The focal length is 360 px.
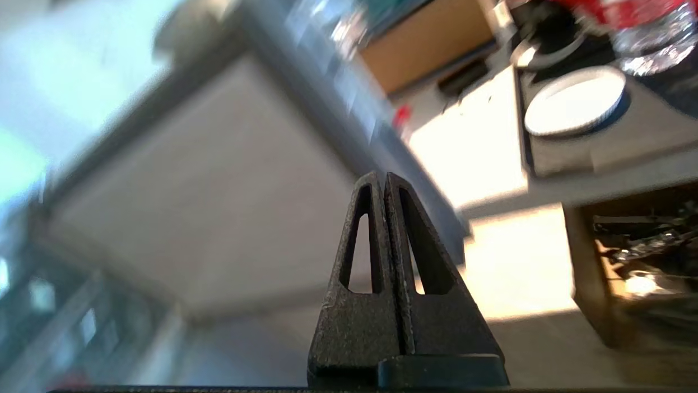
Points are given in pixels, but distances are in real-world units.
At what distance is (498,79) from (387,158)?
350 mm

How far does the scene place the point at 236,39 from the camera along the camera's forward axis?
0.993ft

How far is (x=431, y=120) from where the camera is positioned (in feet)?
2.18

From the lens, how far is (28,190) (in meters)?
0.58

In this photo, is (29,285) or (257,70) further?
(29,285)

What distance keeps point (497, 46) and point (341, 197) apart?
503 millimetres

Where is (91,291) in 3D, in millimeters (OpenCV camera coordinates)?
(-492, 181, 685)

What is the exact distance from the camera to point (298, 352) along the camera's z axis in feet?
3.01

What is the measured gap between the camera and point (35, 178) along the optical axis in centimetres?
59.4

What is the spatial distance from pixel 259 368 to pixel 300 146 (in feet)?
2.14

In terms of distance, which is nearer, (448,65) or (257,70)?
(257,70)

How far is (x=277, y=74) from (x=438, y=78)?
513mm

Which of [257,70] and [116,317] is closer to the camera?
[257,70]

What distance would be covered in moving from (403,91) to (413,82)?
34 mm

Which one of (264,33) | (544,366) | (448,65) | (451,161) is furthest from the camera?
(544,366)

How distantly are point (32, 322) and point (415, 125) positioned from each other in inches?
30.12

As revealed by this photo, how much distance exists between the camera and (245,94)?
13.19 inches

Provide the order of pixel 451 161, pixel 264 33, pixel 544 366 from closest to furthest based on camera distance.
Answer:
pixel 264 33, pixel 451 161, pixel 544 366

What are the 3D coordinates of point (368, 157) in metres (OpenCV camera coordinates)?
(0.019, -0.040, 0.363)

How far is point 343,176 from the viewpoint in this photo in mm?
378

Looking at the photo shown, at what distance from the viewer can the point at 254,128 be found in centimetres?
35.9

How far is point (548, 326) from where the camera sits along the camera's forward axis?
1130mm

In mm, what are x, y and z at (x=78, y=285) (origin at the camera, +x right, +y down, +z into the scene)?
(-503, 166, 668)
